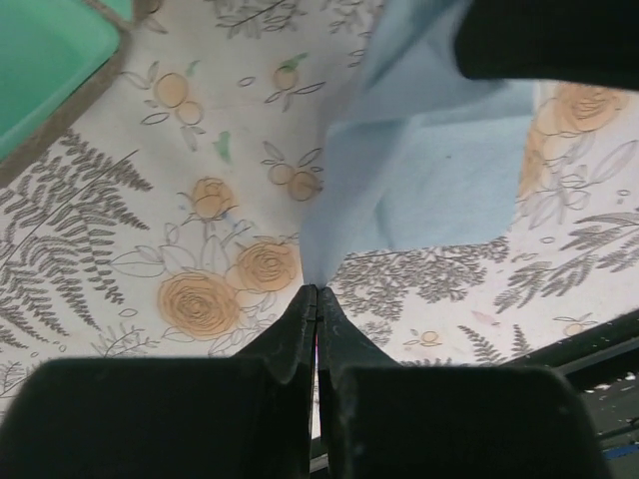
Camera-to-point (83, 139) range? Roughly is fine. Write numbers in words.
fifteen centimetres
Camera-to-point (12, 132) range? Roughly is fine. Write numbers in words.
eleven centimetres
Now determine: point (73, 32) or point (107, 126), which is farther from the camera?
point (107, 126)
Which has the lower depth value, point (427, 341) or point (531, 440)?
point (531, 440)
